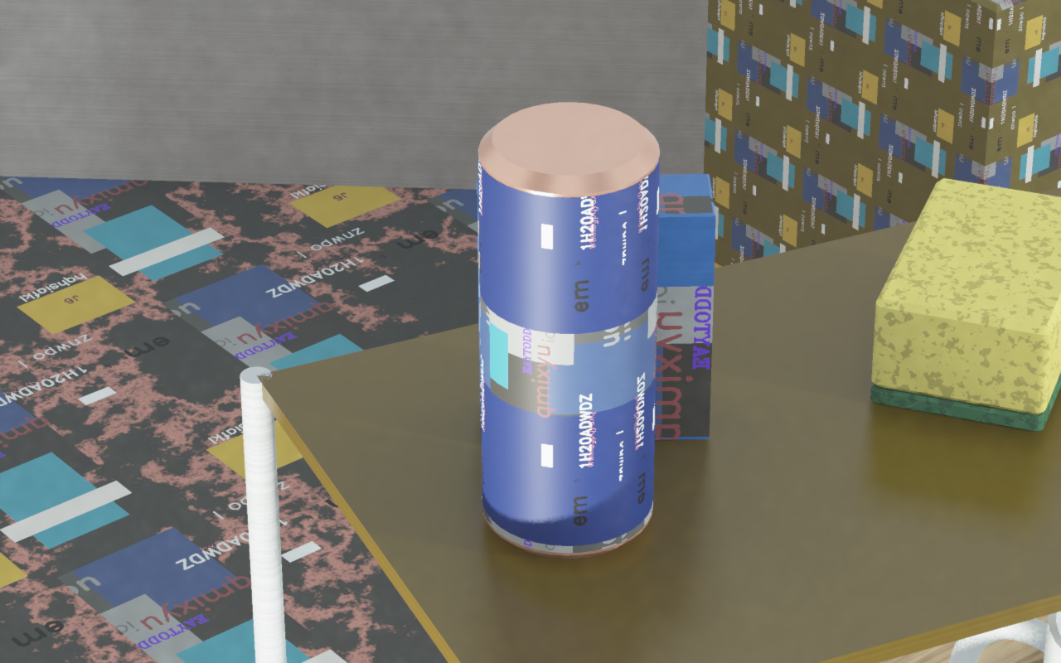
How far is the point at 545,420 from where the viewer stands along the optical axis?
3.351ft

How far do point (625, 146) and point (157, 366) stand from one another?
8.952 ft

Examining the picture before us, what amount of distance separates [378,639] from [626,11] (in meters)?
0.935

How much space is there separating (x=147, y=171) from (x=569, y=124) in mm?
3066

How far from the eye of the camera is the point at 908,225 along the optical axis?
1226mm

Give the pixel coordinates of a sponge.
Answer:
(974, 309)

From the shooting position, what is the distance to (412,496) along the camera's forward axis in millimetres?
1081

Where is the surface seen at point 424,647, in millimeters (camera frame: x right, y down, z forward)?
(-100, 300, 3260)

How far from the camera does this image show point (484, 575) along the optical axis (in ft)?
3.425

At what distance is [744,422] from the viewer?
43.96 inches

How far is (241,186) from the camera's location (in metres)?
4.029

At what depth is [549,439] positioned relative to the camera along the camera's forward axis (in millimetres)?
1024

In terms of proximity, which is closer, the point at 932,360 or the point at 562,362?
the point at 562,362

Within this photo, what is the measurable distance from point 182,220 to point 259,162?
124mm

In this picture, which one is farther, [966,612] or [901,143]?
[901,143]

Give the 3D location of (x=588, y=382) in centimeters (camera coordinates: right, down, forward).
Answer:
(1.7, 1.5, 101.4)

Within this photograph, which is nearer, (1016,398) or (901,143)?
(1016,398)

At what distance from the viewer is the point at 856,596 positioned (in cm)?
103.4
